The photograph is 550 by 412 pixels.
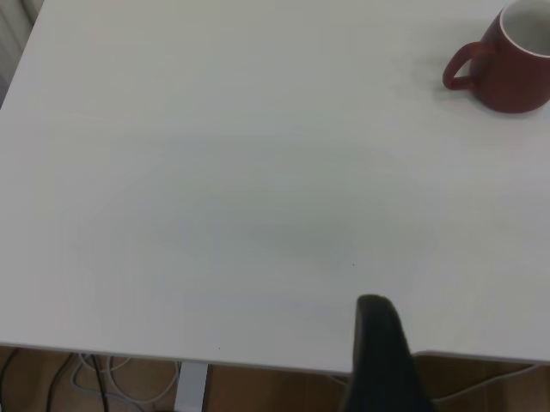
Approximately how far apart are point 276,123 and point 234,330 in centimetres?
22.6

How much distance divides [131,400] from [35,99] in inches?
37.29

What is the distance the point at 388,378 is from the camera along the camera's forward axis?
3.51 inches

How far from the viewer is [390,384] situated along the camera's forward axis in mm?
87

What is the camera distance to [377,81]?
1.927ft

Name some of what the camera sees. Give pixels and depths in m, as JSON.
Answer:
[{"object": "red cup", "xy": [516, 60], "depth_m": 0.500}]

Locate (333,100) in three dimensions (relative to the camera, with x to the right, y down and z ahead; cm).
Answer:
(5.8, -12.2, 57.6)

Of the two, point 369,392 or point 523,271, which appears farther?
point 523,271

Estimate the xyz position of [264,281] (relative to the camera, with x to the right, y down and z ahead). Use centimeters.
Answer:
(-1.5, 6.5, 48.8)

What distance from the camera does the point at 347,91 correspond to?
22.90 inches

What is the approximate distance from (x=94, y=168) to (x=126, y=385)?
94.4 cm

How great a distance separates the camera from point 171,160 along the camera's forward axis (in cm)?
54.5

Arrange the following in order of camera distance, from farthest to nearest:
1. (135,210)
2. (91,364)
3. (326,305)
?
(91,364) → (135,210) → (326,305)

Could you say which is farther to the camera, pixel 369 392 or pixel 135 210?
pixel 135 210

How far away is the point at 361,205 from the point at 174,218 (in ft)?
0.604

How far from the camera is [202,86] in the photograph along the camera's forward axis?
0.585 meters

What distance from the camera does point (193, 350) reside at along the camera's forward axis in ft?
1.515

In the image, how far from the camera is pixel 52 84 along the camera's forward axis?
587mm
